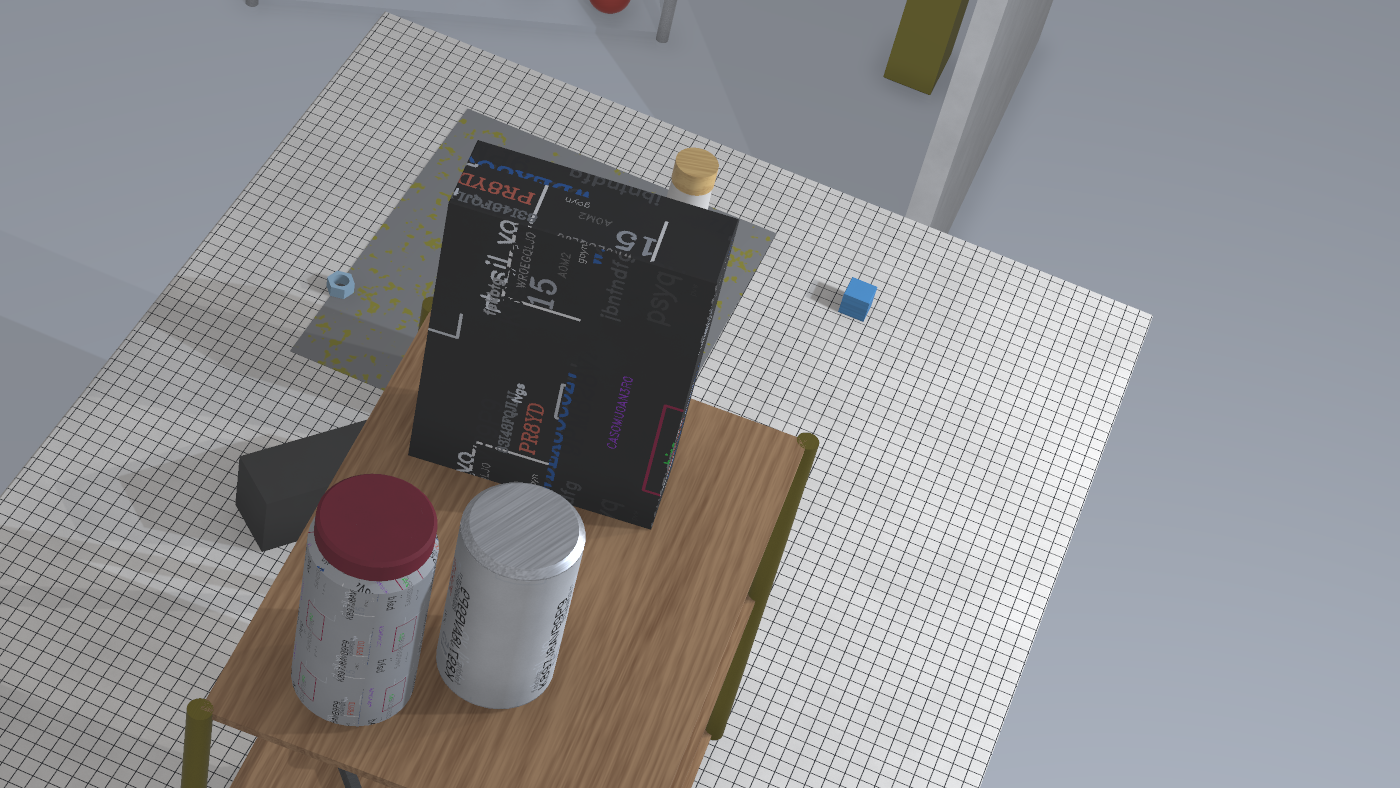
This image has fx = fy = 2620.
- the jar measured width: 7 centimeters
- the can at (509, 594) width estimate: 6 centimeters
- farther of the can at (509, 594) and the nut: the nut
